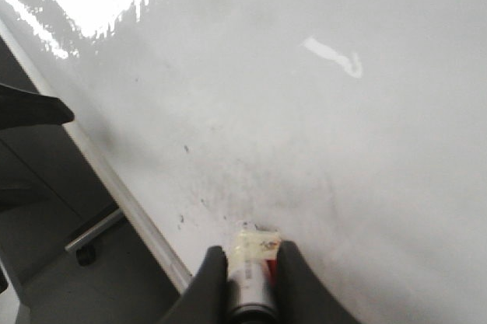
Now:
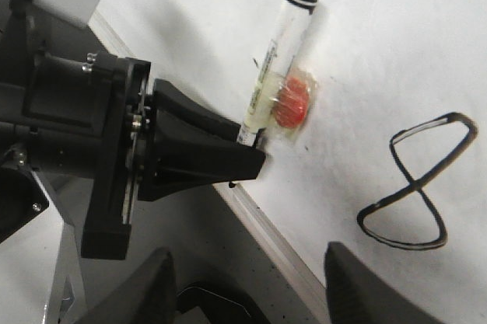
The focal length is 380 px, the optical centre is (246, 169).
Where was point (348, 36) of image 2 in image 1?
[247, 129]
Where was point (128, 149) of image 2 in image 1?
moved
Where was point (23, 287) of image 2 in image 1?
out of view
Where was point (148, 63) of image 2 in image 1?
moved
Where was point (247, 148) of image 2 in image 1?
moved
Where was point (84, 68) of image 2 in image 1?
moved
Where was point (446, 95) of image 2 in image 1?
[312, 172]
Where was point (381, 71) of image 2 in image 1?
[270, 155]
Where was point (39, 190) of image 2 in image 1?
[0, 272]
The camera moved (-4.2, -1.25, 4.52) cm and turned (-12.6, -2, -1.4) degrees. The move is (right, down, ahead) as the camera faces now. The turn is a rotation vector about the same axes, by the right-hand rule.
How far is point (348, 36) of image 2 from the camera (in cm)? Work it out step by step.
Match in image 1: (247, 129)
Lens distortion: small
With the camera's turn undone = (247, 129) rotated by (12.6, 2, 1.4) degrees = (263, 41)
Parallax in x = 263 - 348 = -85 px
Pixels from centre = 263 - 246 = 17 px
Depth = (focal length · move right - pixels from centre · move ahead) / parallax = (380 · (-4.2) - 17 · 4.52) / (-85) = (-1596 - 76.84) / (-85) = -1672.84 / (-85) = 19.7 cm
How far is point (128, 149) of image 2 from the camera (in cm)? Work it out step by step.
Match in image 1: it moved, so can't triangulate
Estimated depth ≈ 19.3 cm
